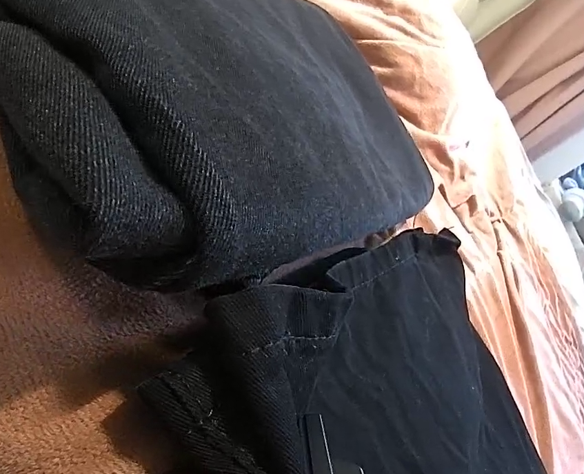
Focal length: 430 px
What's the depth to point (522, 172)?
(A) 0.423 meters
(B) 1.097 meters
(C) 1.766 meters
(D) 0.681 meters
(B) 1.097 meters
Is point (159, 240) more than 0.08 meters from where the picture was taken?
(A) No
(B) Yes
(A) No
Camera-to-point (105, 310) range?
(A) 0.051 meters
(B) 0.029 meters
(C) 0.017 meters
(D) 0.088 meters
(D) 0.088 meters
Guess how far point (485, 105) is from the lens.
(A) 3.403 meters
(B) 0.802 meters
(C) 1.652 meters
(B) 0.802 meters
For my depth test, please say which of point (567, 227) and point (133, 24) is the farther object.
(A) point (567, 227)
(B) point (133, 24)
(A) point (567, 227)
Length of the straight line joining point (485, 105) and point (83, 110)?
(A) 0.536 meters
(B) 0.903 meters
(B) 0.903 meters
